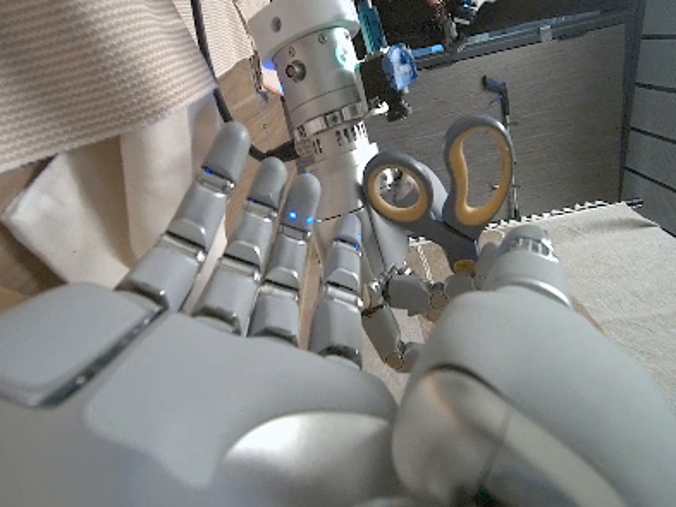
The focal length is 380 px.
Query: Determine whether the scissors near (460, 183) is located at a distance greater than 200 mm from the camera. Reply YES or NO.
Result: YES
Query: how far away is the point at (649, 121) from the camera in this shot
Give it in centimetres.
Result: 183.7 cm
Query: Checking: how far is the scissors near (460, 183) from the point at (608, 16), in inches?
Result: 85.6 in
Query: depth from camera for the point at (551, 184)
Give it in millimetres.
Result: 2080 mm
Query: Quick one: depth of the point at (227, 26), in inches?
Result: 19.2 in
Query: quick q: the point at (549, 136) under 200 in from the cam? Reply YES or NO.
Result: YES
